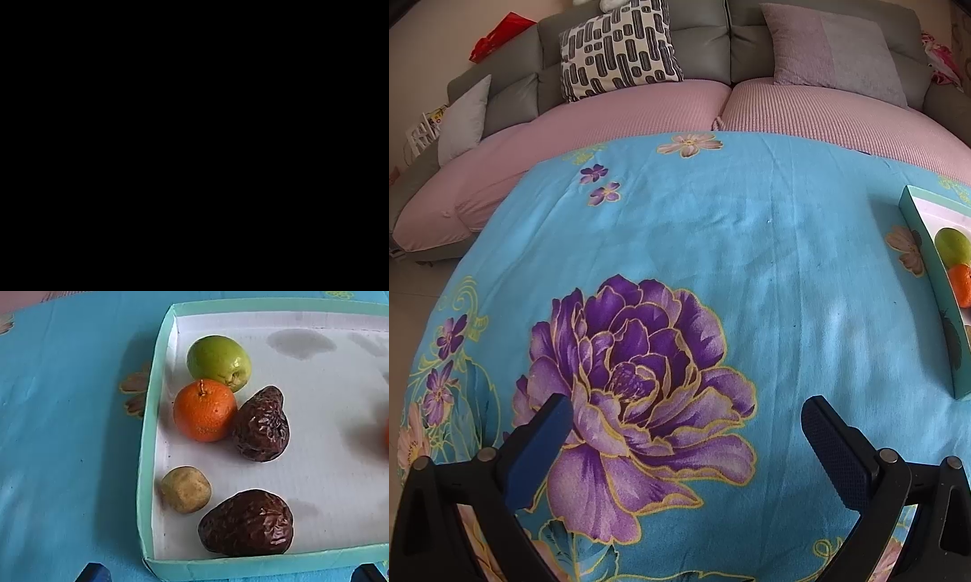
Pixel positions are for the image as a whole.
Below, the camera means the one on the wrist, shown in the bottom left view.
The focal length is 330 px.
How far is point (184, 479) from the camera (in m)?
0.166
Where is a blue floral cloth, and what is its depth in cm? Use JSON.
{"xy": [4, 431], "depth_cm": 22.5}
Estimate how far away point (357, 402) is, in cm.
22.4
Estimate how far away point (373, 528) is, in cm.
17.0
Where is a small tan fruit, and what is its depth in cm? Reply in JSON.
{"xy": [185, 489], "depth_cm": 16.5}
